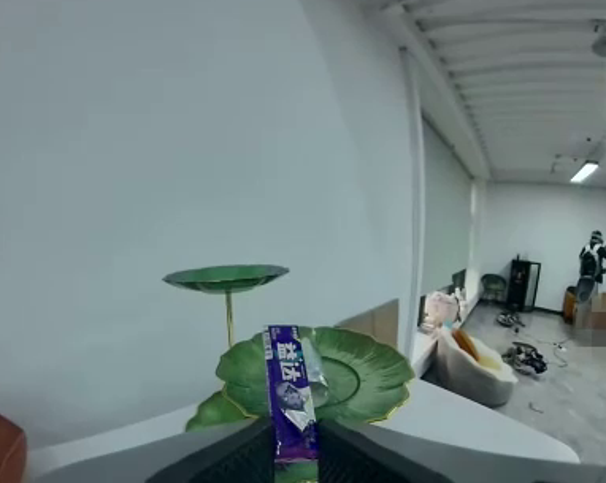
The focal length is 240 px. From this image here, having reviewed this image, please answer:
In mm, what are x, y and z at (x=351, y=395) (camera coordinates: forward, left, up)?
(199, -49, -148)

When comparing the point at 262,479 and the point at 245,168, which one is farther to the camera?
the point at 245,168

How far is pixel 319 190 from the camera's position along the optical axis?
86.5cm

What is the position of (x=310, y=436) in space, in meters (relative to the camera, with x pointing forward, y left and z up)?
(0.086, -0.004, -0.088)

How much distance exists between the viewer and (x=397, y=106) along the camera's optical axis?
1377mm

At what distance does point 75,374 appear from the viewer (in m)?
0.324

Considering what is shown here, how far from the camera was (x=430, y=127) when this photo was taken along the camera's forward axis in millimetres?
2395

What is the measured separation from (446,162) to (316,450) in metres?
3.358

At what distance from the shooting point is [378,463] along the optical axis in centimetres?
5.3

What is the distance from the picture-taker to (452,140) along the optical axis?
111.88 inches

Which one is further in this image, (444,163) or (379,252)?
(444,163)

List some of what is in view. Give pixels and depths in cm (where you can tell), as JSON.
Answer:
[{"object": "green dish", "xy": [373, 371], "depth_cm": 23.2}, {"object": "smaller green plate", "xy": [227, 276]}, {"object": "purple packet", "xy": [292, 391], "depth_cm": 10.1}]

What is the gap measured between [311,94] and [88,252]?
84.7 centimetres

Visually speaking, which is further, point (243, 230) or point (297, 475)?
point (243, 230)

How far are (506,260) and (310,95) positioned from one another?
5153 millimetres

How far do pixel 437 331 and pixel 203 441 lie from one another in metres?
2.650

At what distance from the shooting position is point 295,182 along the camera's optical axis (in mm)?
783

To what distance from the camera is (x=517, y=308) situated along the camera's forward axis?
3.727m
